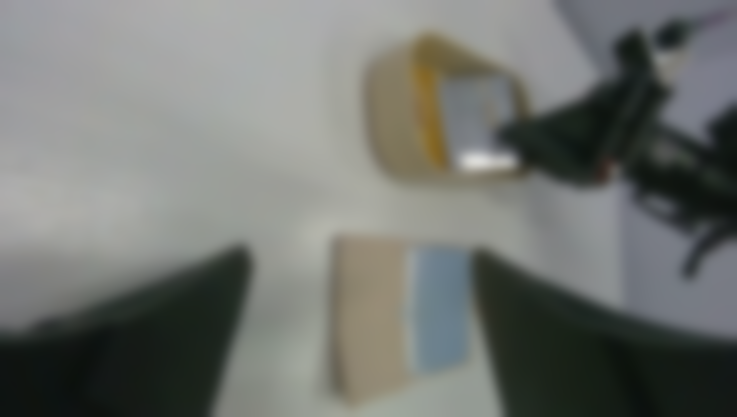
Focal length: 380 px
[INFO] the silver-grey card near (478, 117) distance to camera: 0.329 m
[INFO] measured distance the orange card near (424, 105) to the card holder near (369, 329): 0.175 m
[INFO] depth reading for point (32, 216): 0.139 m
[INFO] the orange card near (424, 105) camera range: 0.299 m
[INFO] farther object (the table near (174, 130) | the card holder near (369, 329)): the card holder
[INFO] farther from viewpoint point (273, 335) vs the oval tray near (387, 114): the oval tray near (387, 114)
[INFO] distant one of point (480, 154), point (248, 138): point (480, 154)
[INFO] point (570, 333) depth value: 0.074 m
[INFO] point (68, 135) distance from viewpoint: 0.148 m
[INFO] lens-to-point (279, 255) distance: 0.210 m
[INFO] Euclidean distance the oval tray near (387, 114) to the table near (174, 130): 0.130 m
